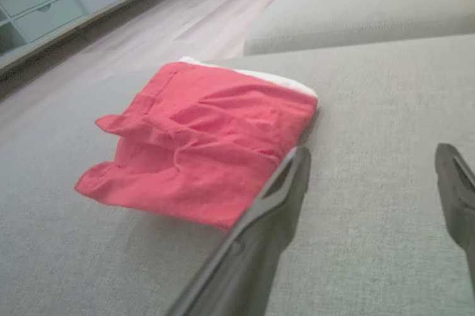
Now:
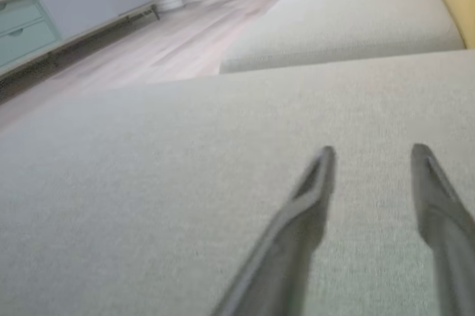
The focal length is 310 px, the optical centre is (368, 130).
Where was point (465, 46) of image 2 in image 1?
out of view
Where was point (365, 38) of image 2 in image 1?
[393, 17]
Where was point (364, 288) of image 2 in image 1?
[403, 301]
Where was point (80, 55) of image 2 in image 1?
[106, 29]
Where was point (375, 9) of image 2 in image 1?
out of view
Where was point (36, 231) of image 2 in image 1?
[78, 223]
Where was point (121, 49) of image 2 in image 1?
[145, 23]
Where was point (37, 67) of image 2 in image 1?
[66, 41]
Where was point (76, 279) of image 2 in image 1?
[119, 274]
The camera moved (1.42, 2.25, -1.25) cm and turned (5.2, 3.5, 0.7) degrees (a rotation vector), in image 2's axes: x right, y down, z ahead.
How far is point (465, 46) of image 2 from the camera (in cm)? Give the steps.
In image 1: out of view, so can't triangulate
Depth by eye ~ 68.3 cm
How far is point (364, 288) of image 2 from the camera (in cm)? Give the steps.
In image 1: (403, 301)
Lens distortion: small
With the camera's turn undone = (403, 301) rotated by (-5.2, -3.5, -0.7) degrees = (388, 338)
Disparity in y = 338 - 288 = 50 px
Pixels from centre = 338 - 130 = 208 px
Depth = (focal length * move down - pixels from centre * move ahead) / disparity = (310 * 2.25 - 208 * (-1.25)) / 50 = (697.5 - (-260)) / 50 = 957.5 / 50 = 19.1 cm
